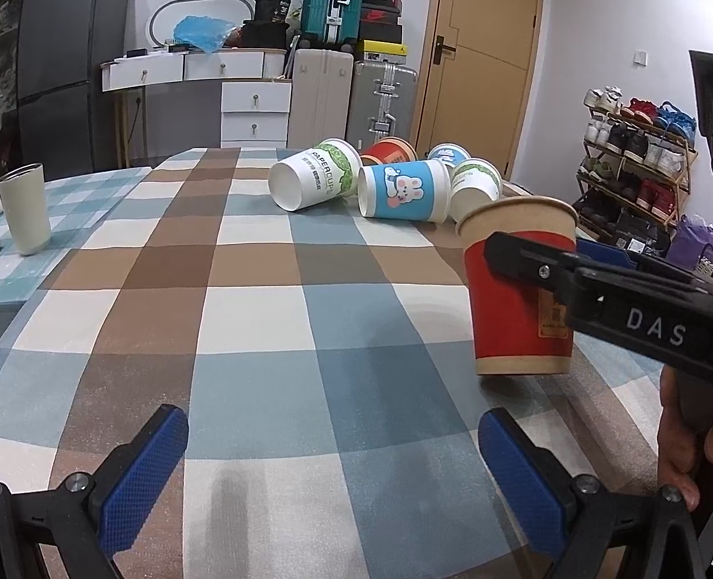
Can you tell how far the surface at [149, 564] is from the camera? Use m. 0.079m
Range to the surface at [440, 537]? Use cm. 11.1cm
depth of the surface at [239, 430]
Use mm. 141mm
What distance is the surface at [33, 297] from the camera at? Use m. 0.182m
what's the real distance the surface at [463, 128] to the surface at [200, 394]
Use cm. 263.4cm
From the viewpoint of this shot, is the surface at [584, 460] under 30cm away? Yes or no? yes
